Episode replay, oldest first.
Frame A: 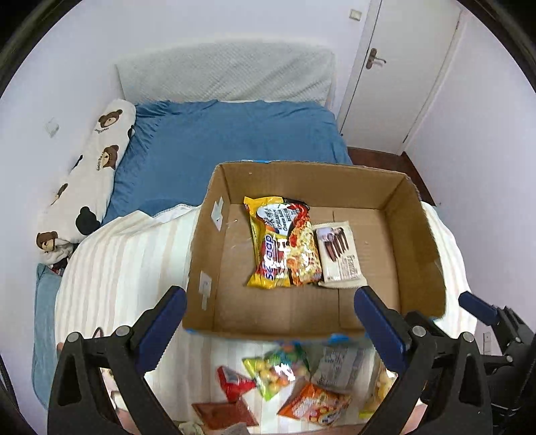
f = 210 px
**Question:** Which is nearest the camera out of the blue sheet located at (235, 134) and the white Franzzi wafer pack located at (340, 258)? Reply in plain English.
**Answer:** The white Franzzi wafer pack is in front.

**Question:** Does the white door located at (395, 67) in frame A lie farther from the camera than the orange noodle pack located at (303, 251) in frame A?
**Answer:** Yes

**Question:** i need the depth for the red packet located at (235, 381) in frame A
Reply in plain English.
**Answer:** 8.6 inches.

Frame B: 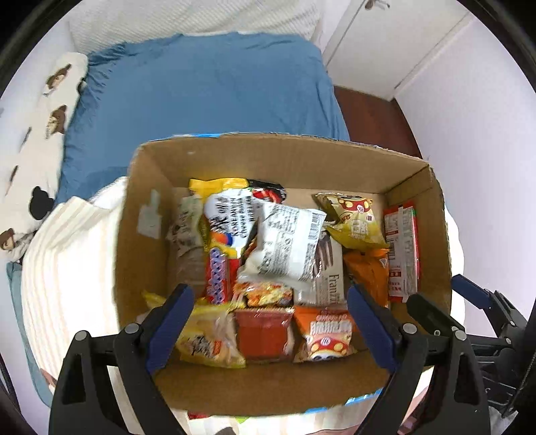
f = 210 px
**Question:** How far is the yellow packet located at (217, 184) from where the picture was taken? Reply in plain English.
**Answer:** It's roughly 8.9 inches from the lens.

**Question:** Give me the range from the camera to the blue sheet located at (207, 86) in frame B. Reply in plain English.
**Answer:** Its depth is about 26.9 inches.

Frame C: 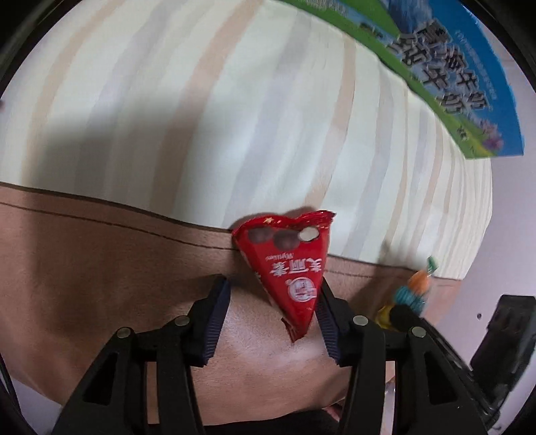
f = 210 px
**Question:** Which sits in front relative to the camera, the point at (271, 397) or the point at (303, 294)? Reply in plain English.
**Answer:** Should be the point at (303, 294).

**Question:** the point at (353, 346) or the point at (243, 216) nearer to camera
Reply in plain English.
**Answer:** The point at (353, 346) is in front.

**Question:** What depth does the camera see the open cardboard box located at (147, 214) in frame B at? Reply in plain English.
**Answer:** Somewhere near 7.0 inches.

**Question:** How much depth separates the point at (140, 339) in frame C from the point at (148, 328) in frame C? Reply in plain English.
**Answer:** Around 1.7 inches, I think.

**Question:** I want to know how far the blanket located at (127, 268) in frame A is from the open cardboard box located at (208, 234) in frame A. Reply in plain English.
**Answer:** That's roughly 6.5 inches.

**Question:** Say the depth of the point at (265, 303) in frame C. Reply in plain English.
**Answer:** 5.0 inches.

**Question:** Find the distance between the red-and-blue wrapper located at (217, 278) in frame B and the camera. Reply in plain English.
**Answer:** The camera is 7.6 inches from the red-and-blue wrapper located at (217, 278) in frame B.

